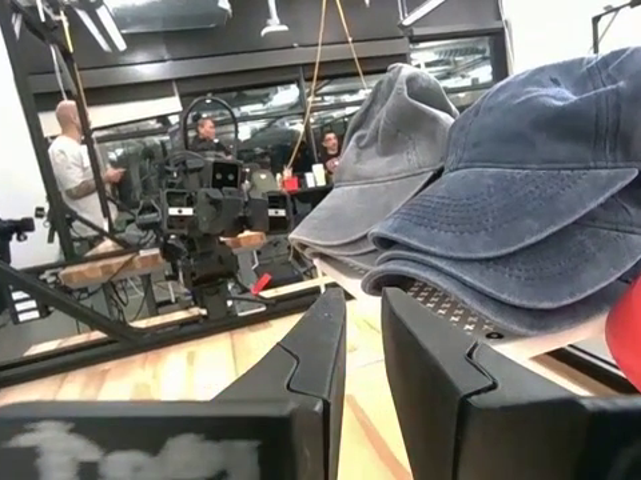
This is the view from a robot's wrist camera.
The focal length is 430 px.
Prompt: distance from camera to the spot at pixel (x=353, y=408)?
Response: 47.5 cm

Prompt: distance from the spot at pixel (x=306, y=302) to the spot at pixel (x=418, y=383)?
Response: 73.5 cm

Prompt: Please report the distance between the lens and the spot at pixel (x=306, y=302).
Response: 80.5 cm

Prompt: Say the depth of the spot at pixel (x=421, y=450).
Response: 7.7 cm

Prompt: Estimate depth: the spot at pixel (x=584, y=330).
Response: 24.1 cm

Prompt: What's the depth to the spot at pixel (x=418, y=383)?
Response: 7.7 cm

